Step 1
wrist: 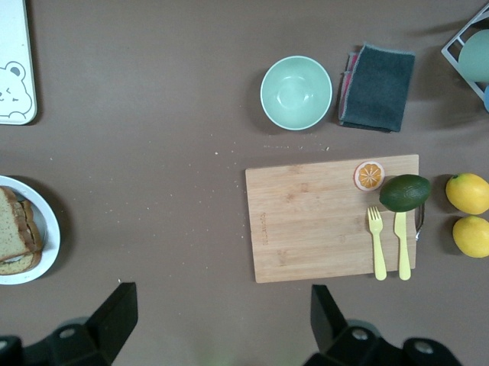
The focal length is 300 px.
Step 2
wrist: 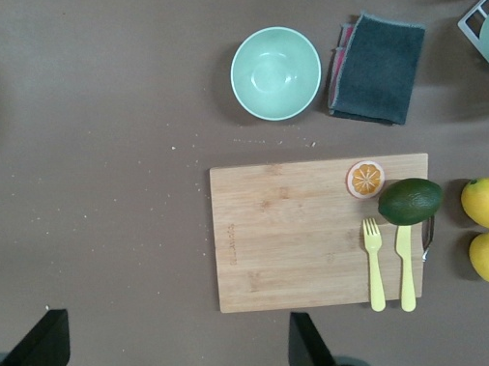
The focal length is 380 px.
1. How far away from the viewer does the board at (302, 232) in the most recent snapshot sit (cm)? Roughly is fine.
58 cm
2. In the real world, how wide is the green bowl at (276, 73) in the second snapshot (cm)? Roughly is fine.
12 cm
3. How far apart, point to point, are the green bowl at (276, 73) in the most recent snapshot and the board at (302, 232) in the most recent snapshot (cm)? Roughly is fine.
24 cm
